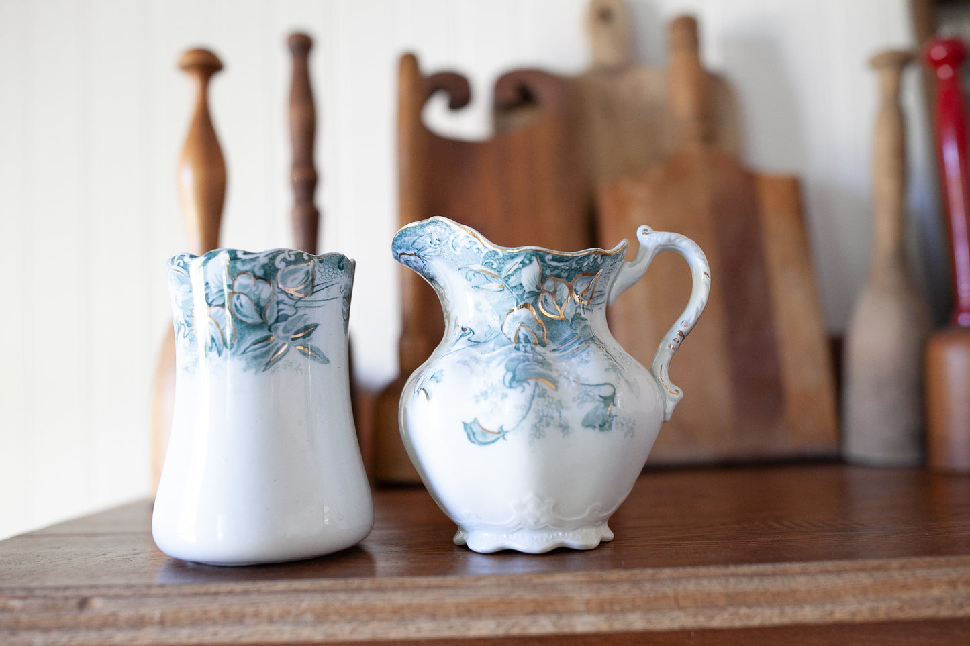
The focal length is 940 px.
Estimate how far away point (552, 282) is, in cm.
47.5
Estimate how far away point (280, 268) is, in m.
0.457
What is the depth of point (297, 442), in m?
0.458
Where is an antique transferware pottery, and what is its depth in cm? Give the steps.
Position in the image: (534, 386)
Edge pixels: (525, 549), (540, 249)
Apparent span = √((540 - 525)² + (549 - 249)²) = 300 px
True span ≈ 15.0 cm
Depth = focal length × true span / apparent span = 940 × 15.0 / 300 = 47.0 cm
